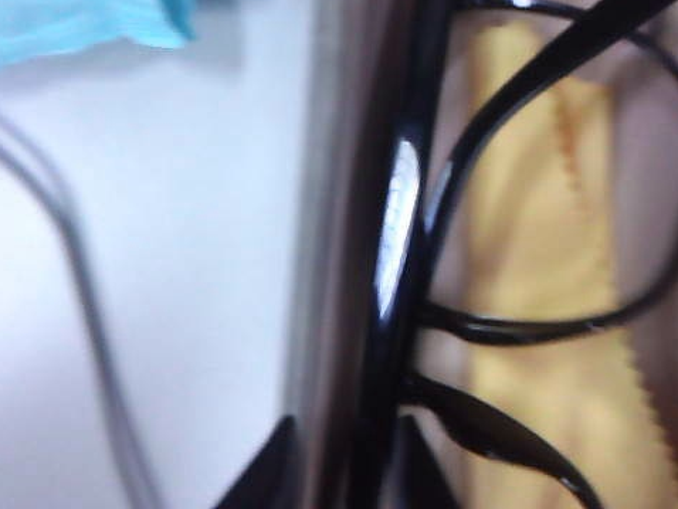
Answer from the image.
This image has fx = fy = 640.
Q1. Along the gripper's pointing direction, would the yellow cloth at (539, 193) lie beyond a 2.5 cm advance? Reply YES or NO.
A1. YES

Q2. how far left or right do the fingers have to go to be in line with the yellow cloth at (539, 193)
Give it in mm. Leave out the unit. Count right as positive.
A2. 34

